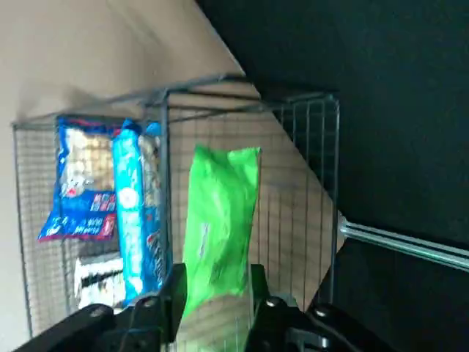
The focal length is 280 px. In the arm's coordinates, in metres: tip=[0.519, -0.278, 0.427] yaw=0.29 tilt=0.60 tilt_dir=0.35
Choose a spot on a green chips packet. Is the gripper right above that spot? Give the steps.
Green chips packet: pixel (220, 224)
Where the gripper would land: (182, 251)
Offset right in the picture ≈ 0.019 m
Offset up in the picture ≈ 0.021 m
Picture right, in the arm's axes = (cos(yaw), sin(yaw)) = (cos(0.29), sin(0.29)) = (0.958, 0.286)
Picture up, in the arm's axes = (-sin(yaw), cos(yaw)) = (-0.286, 0.958)
Move = offset right × picture right + offset up × picture up = 0.019 × (0.958, 0.286) + 0.021 × (-0.286, 0.958) = (0.012, 0.026) m
Target = tip + move = (0.519, -0.278) + (0.012, 0.026) = (0.531, -0.252) m
Length of the move = √(0.012² + 0.026²) = 0.029 m
Lined up (within 0.02 m)? 0.029 ≥ 0.02, so no
